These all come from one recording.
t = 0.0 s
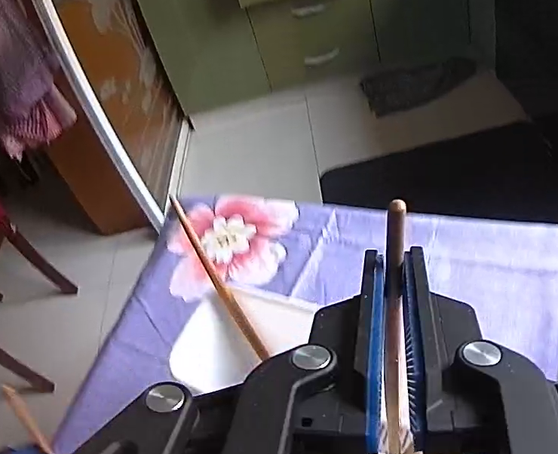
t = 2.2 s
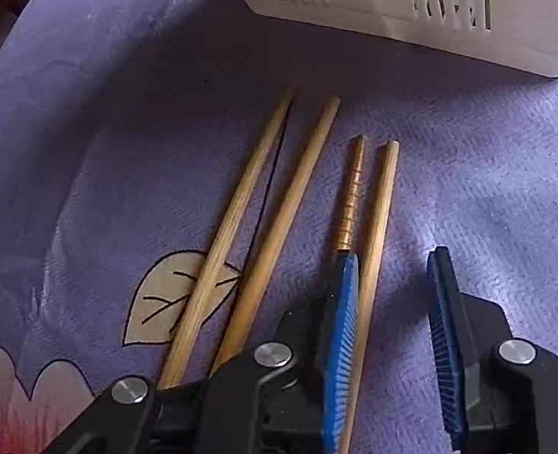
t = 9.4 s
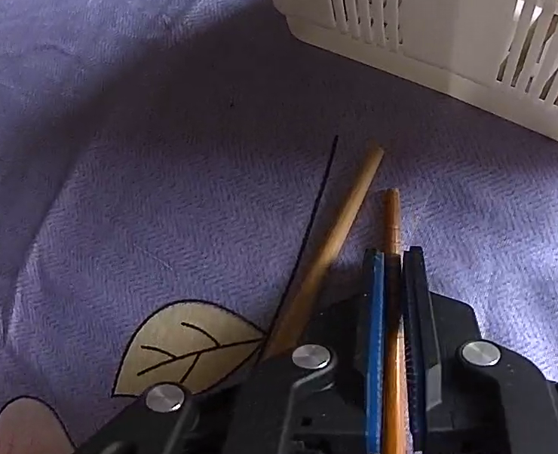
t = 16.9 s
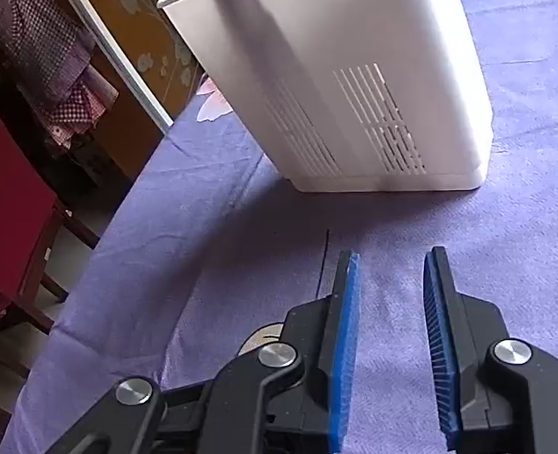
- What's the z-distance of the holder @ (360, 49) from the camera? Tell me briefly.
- Estimated at 0.19 metres.
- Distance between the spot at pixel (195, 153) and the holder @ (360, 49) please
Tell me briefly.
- Estimated: 0.27 metres.
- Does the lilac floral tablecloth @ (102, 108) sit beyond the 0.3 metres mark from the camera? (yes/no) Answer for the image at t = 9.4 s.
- No.
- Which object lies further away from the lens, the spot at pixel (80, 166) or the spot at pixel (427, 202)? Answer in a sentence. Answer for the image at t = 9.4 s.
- The spot at pixel (80, 166) is further away.
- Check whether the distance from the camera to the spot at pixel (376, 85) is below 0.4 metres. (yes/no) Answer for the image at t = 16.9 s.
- Yes.
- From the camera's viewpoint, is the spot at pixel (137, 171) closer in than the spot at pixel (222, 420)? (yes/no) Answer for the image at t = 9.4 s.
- No.
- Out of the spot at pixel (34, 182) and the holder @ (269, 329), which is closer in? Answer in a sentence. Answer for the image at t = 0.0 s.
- The holder @ (269, 329) is closest.
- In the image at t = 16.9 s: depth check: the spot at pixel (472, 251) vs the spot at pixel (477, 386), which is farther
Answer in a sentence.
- The spot at pixel (472, 251) is the farther one.
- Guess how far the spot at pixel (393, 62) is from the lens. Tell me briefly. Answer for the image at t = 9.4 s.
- Maybe 0.12 metres.
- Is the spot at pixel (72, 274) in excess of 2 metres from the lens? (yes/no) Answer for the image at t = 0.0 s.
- No.
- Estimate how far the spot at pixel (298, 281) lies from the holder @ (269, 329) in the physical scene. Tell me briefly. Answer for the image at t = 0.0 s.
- Somewhere around 0.21 metres.
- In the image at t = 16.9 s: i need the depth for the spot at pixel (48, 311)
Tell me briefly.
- Depth: 1.81 metres.
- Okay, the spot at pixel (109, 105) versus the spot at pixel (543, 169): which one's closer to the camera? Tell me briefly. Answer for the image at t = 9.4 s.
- Should be the spot at pixel (543, 169).
